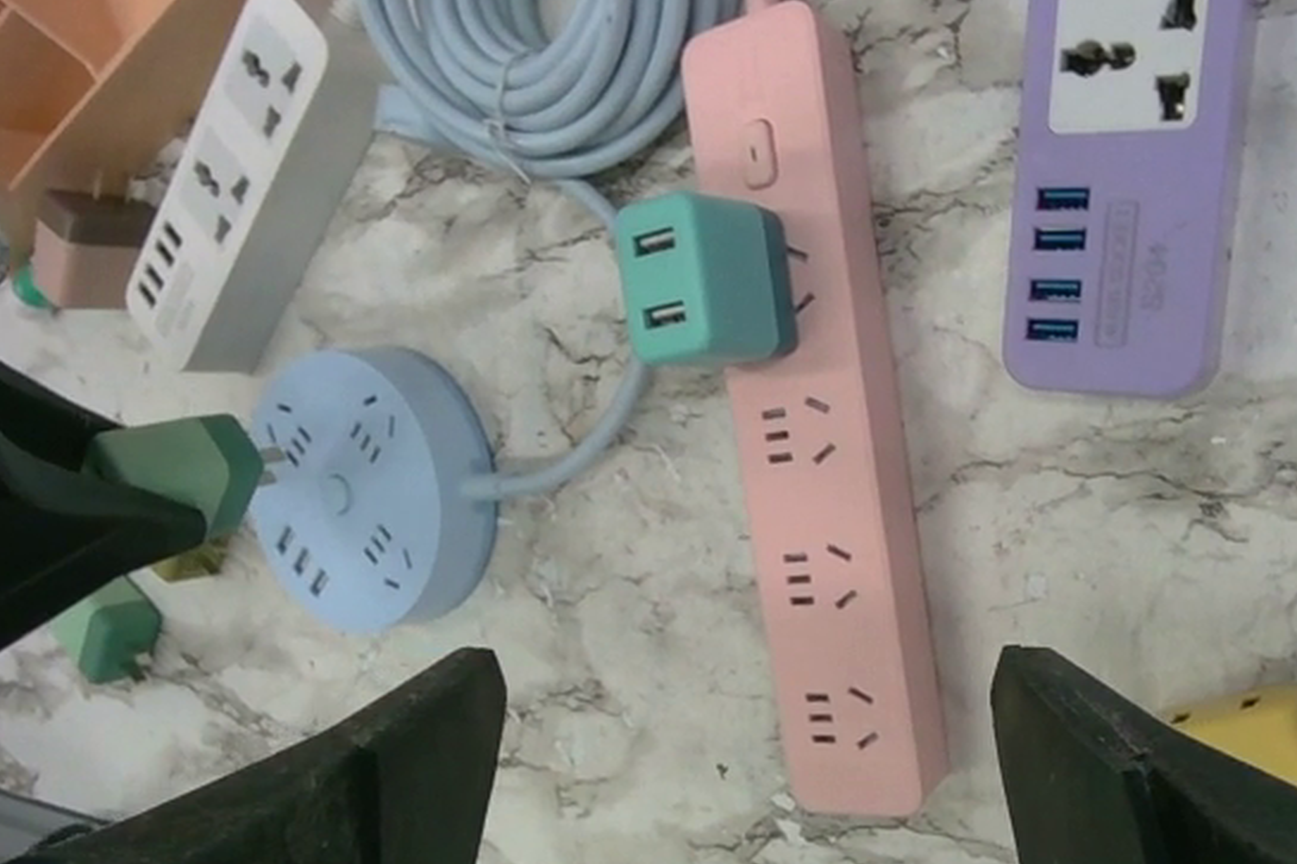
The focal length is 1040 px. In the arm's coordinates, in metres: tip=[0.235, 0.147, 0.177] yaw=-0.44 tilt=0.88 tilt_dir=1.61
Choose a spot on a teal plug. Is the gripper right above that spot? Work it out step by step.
Teal plug: at (703, 253)
Where the gripper would land: (1049, 537)
Error right in the image ~ -0.066 m
Error up in the image ~ 0.075 m
Image right, in the arm's axes = (cos(yaw), sin(yaw)) = (cos(-0.44), sin(-0.44)) = (0.905, -0.426)
Image up, in the arm's axes = (-sin(yaw), cos(yaw)) = (0.426, 0.905)
Move = error right * image right + error up * image up = -0.066 * (0.905, -0.426) + 0.075 * (0.426, 0.905) = (-0.028, 0.096) m
Target = tip + move = (0.235, 0.147) + (-0.028, 0.096) = (0.207, 0.243) m
Length of the move = sqrt((-0.028)**2 + 0.096**2) = 0.100 m
Lined up (within 0.02 m)? 0.100 >= 0.02, so no
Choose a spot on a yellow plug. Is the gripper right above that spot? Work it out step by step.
Yellow plug: at (1255, 724)
Where the gripper would land: (1049, 537)
Error right in the image ~ 0.058 m
Error up in the image ~ -0.040 m
Image right, in the arm's axes = (cos(yaw), sin(yaw)) = (cos(-0.44), sin(-0.44)) = (0.905, -0.426)
Image up, in the arm's axes = (-sin(yaw), cos(yaw)) = (0.426, 0.905)
Move = error right * image right + error up * image up = 0.058 * (0.905, -0.426) + (-0.040) * (0.426, 0.905) = (0.035, -0.061) m
Target = tip + move = (0.235, 0.147) + (0.035, -0.061) = (0.270, 0.086) m
Length of the move = sqrt(0.035**2 + (-0.061)**2) = 0.070 m
Lined up (within 0.02 m)? 0.070 >= 0.02, so no
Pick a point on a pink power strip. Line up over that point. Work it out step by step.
Pink power strip: at (772, 103)
Where the gripper would land: (1049, 537)
Error right in the image ~ -0.070 m
Error up in the image ~ 0.121 m
Image right, in the arm's axes = (cos(yaw), sin(yaw)) = (cos(-0.44), sin(-0.44)) = (0.905, -0.426)
Image up, in the arm's axes = (-sin(yaw), cos(yaw)) = (0.426, 0.905)
Move = error right * image right + error up * image up = -0.070 * (0.905, -0.426) + 0.121 * (0.426, 0.905) = (-0.012, 0.139) m
Target = tip + move = (0.235, 0.147) + (-0.012, 0.139) = (0.223, 0.286) m
Length of the move = sqrt((-0.012)**2 + 0.139**2) = 0.140 m
Already lined up (within 0.02 m)? 0.140 >= 0.02, so no
